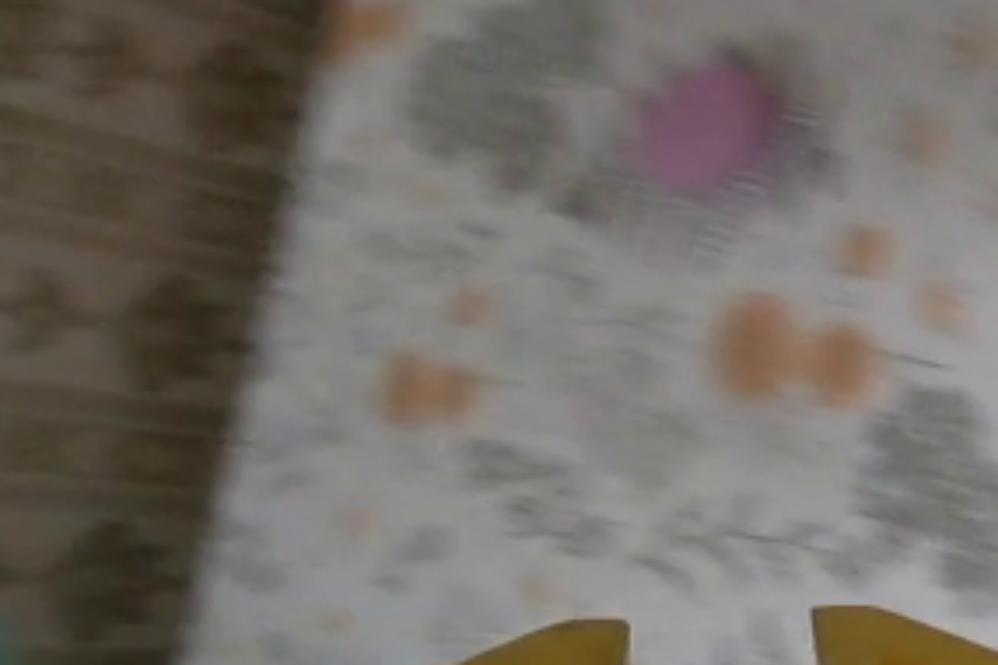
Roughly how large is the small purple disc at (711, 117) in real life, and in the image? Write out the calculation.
Real size ≈ 5.0 cm
Edge pixels: (677, 188), (736, 69)
Size in the image = √((736 − 677)² + (188 − 69)²) = 133 px
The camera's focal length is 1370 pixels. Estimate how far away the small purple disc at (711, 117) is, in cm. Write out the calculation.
Distance = focal length × real size / size in the image = 1370 × 5.0 / 133 = 51.5 cm
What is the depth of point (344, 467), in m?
0.661
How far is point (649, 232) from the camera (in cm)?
55.0
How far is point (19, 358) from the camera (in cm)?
73.1
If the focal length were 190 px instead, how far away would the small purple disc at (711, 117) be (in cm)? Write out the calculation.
Distance = focal length × real size / size in the image = 190 × 5.0 / 133 = 7.1 cm
